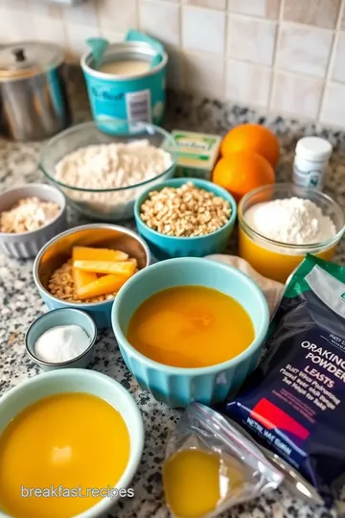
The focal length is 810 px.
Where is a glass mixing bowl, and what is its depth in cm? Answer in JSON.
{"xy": [103, 136], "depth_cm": 107.7}
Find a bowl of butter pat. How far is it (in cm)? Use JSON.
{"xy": [89, 268], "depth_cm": 87.0}
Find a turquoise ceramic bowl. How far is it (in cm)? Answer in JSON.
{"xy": [190, 378], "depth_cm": 74.0}
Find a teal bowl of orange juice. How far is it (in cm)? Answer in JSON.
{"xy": [190, 328], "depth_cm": 79.6}
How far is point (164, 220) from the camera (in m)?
0.897
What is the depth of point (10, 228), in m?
0.936
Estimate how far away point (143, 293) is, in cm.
81.8
